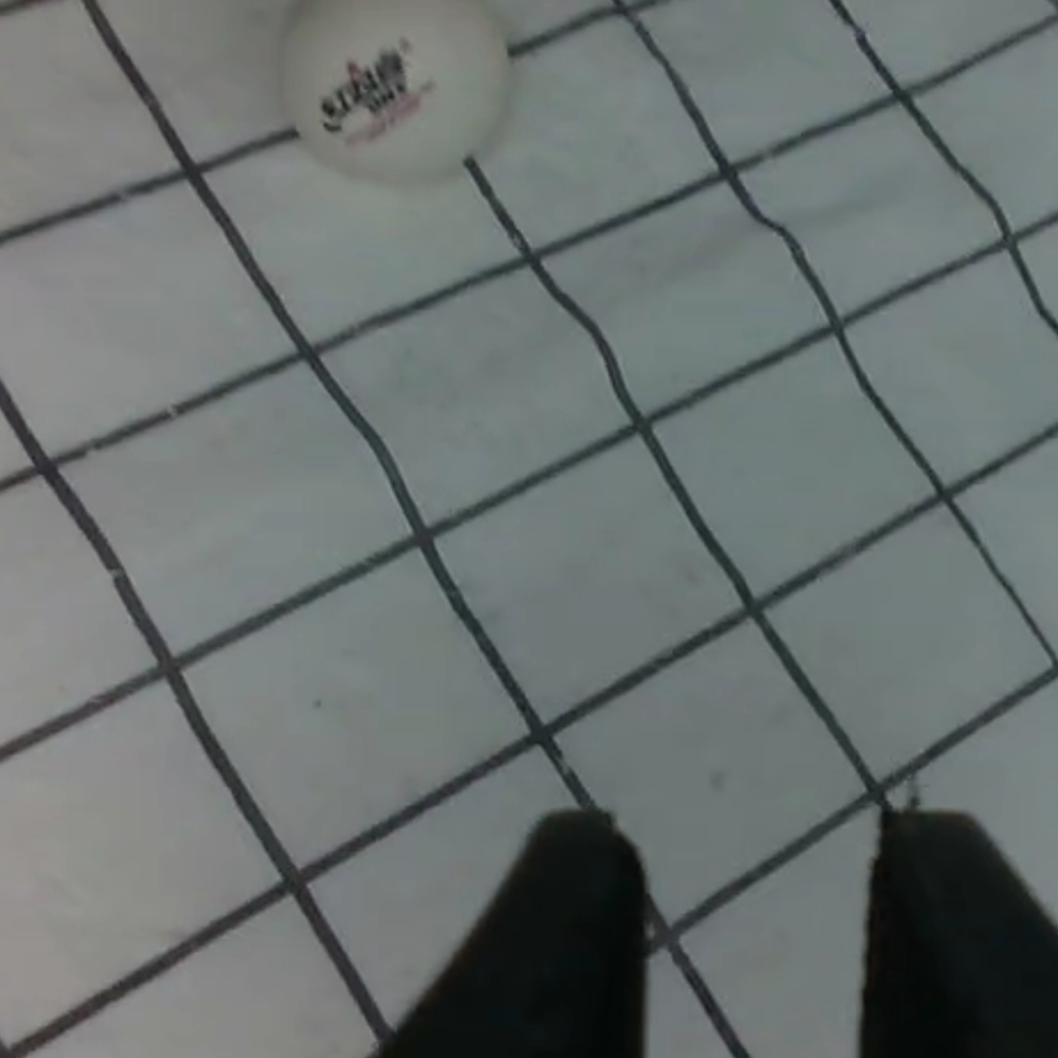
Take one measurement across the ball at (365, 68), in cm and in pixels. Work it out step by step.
Physical size ≈ 4.0 cm
Endpoints: (278, 68), (512, 68)
Apparent size = 512 - 278 = 234 px
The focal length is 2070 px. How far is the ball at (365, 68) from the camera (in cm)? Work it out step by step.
Depth = focal length · physical size / apparent size = 2070 · 4.0 / 234 = 35.4 cm
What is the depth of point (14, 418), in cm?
32.5
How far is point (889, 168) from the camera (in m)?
0.413
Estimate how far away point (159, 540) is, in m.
0.325
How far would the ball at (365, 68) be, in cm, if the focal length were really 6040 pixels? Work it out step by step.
Depth = focal length · physical size / apparent size = 6040 · 4.0 / 234 = 103.2 cm
